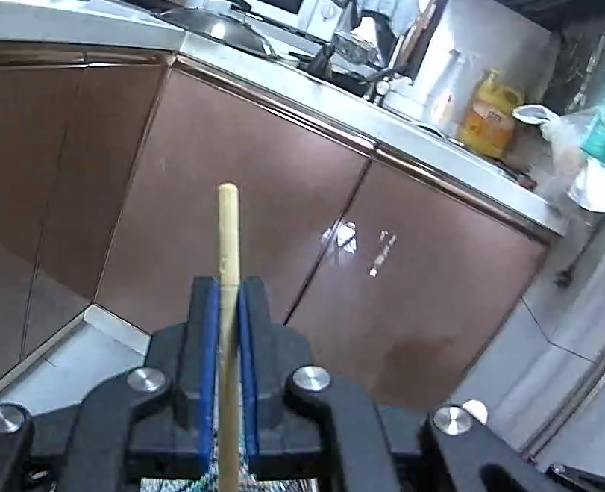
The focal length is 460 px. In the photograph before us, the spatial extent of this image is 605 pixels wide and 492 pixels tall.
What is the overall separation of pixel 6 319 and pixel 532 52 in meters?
1.560

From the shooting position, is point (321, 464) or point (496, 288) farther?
point (496, 288)

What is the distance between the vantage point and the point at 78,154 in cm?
68.1

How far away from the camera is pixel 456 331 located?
3.260ft

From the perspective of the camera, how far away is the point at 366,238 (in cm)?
93.7

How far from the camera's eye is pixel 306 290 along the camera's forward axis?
0.994 meters

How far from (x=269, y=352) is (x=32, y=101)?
55.3cm

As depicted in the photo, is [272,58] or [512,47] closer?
[272,58]

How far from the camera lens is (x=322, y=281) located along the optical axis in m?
0.981

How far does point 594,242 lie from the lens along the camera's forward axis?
2.440 ft

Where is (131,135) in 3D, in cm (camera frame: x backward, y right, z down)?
(-85.0, -34.0, -21.7)

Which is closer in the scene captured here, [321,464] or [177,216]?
[321,464]

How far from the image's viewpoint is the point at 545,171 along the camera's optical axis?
952 mm

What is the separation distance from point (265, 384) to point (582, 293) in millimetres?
846

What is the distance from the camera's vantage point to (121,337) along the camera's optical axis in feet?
3.664

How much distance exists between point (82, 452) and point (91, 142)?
74.6 centimetres

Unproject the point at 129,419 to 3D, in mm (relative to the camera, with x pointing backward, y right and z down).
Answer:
(-70, -28, 30)
